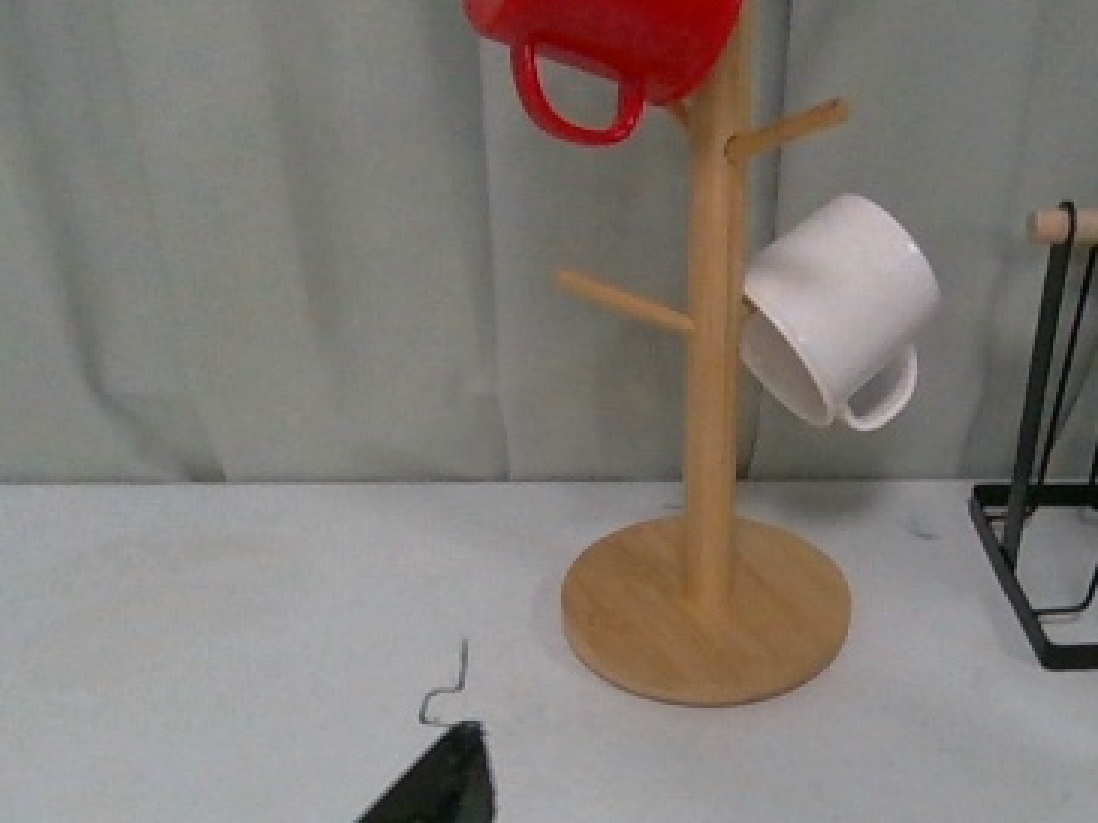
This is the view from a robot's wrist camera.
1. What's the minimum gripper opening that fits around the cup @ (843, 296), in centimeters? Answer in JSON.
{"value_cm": 8.0}
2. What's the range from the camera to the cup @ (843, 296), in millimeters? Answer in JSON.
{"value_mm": 454}
